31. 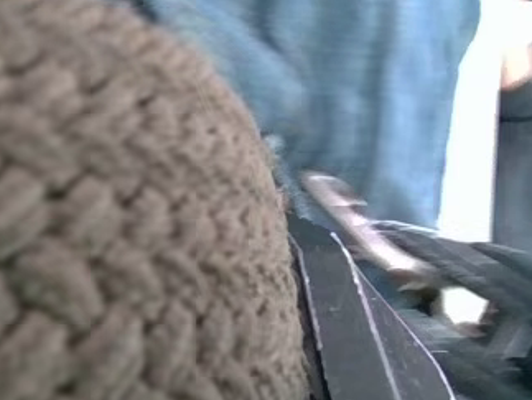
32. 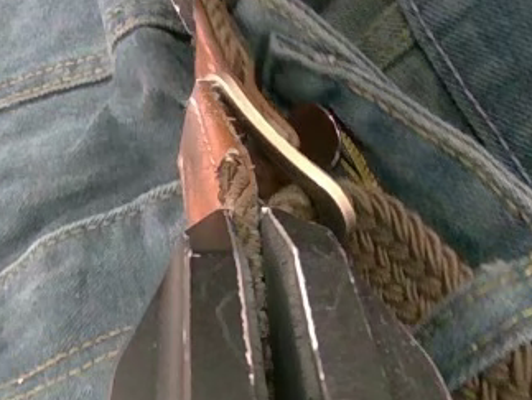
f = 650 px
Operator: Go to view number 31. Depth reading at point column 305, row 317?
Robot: 6.9 centimetres
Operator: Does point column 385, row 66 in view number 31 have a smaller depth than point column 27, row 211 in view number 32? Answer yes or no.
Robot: no
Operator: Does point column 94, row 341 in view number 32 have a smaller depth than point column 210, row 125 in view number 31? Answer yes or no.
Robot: no
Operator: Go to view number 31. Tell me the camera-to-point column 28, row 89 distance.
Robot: 5.2 centimetres
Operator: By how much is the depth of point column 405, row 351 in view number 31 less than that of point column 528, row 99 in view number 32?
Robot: 7.2 centimetres
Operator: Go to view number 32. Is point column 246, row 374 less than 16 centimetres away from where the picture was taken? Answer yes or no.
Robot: yes
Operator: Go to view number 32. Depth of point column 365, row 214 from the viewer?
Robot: 10.8 centimetres
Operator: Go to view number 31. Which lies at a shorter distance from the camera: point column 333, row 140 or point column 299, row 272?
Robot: point column 299, row 272
